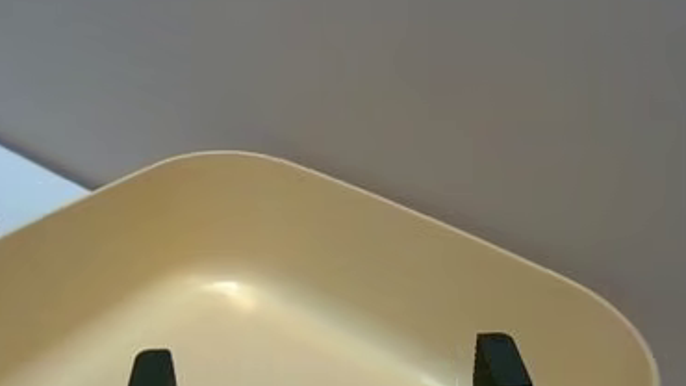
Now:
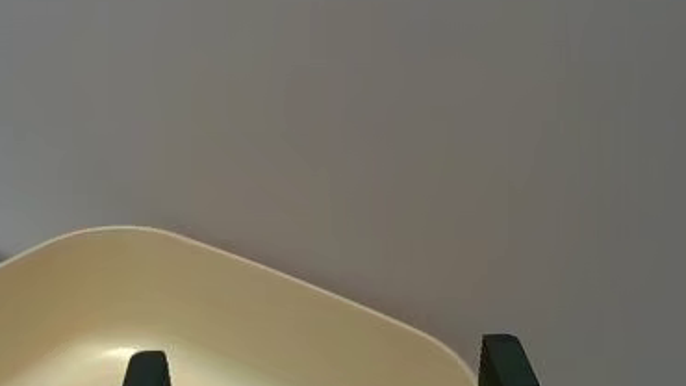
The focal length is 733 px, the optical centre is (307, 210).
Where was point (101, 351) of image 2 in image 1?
[201, 285]
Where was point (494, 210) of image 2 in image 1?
[678, 147]
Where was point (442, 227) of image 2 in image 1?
[610, 164]
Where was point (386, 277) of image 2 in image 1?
[531, 219]
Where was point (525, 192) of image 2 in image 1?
out of view
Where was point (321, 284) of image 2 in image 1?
[452, 224]
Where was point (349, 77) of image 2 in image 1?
out of view
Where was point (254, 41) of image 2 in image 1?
out of view
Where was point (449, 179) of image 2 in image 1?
[628, 110]
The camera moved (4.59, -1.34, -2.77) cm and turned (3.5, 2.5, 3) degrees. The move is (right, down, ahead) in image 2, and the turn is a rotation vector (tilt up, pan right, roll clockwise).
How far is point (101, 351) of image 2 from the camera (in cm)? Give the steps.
Match in image 1: (201, 285)
Lens distortion: small
Corrected for the turn = (201, 285) rotated by (-3.5, -2.5, -3) degrees = (172, 338)
Disparity in x = 172 - 101 = 71 px
Pixels from centre = 172 - 307 = -135 px
Depth = (focal length · move right - pixels from centre · move ahead) / disparity = (733 · 4.59 - (-135) · (-2.77)) / 71 = (3364.47 - 373.95) / 71 = 2990.52 / 71 = 42.1 cm
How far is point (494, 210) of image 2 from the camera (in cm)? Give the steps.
Match in image 1: (678, 147)
Lens distortion: small
Corrected for the turn = (678, 147) rotated by (-3.5, -2.5, -3) degrees = (635, 175)
Disparity in x = 635 - 494 = 141 px
Pixels from centre = 635 - 307 = 328 px
Depth = (focal length · move right - pixels from centre · move ahead) / disparity = (733 · 4.59 - 328 · (-2.77)) / 141 = (3364.47 - (-908.56)) / 141 = 4273.03 / 141 = 30.3 cm
